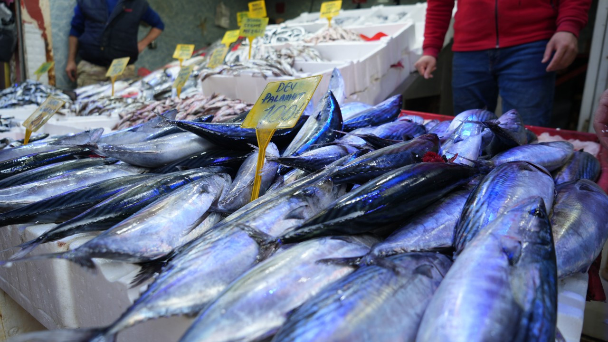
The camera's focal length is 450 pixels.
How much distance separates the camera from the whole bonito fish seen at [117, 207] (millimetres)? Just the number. 768
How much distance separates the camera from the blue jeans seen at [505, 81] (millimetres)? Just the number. 1602
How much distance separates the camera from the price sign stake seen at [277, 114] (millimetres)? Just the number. 875
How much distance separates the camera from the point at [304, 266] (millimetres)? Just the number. 587
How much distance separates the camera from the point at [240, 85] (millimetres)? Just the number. 1863
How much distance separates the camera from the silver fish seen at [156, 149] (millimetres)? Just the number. 995
